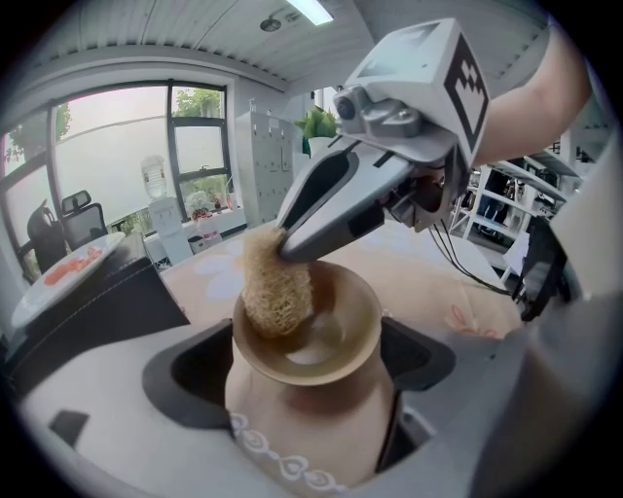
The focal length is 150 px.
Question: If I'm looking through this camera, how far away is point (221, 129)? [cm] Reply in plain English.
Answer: In this image, the depth of point (221, 129) is roughly 184.8cm.

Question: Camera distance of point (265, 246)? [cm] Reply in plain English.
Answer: Point (265, 246) lies at roughly 11.0cm from the camera.

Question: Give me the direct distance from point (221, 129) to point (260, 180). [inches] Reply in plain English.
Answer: Between point (221, 129) and point (260, 180), the distance is 48.1in.

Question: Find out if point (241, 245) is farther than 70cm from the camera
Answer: no

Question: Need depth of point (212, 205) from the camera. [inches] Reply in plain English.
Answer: The distance between the lens and point (212, 205) is 82.3in.

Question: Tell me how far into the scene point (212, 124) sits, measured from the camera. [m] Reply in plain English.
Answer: Point (212, 124) sits 1.692m from the camera.

